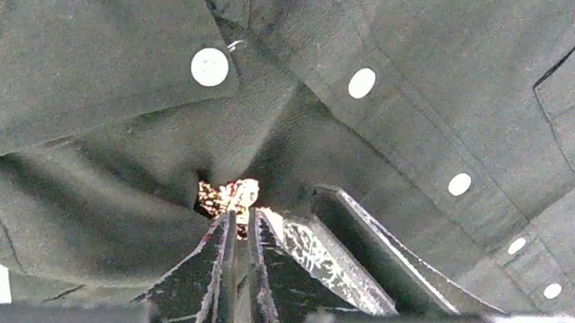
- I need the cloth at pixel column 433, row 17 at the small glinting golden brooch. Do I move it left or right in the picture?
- Left.
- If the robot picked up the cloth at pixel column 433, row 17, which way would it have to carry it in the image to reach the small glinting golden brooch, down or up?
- Down.
